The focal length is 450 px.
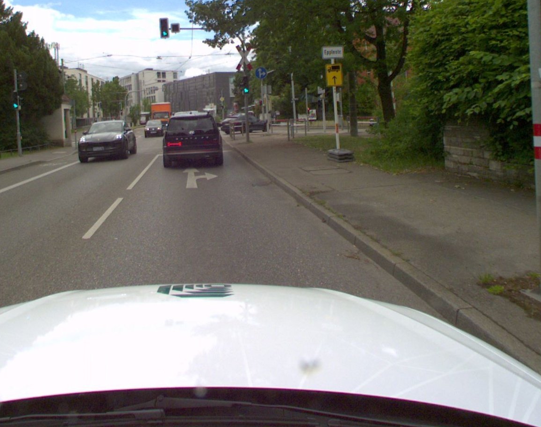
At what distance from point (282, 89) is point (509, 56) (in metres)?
53.2

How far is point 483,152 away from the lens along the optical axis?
8.78m

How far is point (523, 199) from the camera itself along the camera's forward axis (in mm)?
7091

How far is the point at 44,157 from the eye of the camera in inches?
803

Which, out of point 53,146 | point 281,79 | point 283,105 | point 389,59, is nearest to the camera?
point 389,59

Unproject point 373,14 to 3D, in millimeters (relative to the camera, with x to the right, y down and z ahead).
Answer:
(3474, -6704, 15330)

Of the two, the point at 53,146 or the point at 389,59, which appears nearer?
the point at 389,59

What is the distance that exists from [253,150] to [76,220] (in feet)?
34.7

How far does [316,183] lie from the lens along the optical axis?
31.0 ft

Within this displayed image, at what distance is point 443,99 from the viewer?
27.6ft

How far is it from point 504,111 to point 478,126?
1.75 metres

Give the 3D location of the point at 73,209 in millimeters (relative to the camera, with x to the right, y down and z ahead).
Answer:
(-3442, -27, 7598)

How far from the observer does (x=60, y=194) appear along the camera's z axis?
906 cm

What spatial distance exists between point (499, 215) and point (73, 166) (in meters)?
13.3

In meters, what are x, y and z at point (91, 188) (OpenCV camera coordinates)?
(-4.06, -0.51, 9.87)

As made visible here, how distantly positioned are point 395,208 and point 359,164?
4727 millimetres

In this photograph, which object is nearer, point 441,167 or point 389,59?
point 441,167

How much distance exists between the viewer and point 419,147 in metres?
11.4

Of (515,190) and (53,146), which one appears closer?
(515,190)

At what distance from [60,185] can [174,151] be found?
3.51 metres

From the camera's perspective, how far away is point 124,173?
1241 centimetres

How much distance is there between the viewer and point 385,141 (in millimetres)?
11490

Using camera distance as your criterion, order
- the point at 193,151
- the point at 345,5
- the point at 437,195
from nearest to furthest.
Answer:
the point at 437,195 < the point at 193,151 < the point at 345,5
